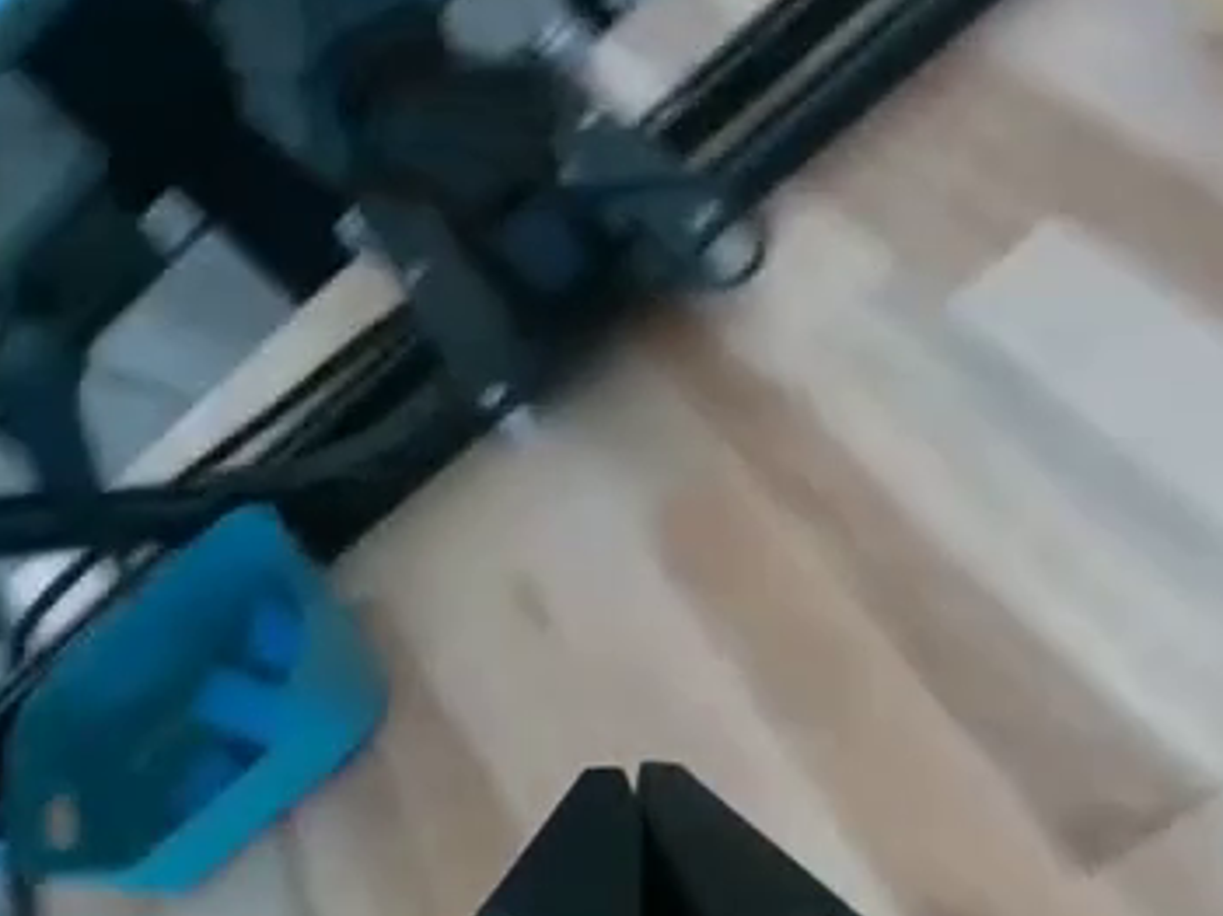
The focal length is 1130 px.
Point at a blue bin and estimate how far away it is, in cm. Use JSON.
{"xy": [200, 707], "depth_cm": 49.9}
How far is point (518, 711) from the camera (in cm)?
41.2
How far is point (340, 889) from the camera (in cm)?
42.2
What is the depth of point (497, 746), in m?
0.41
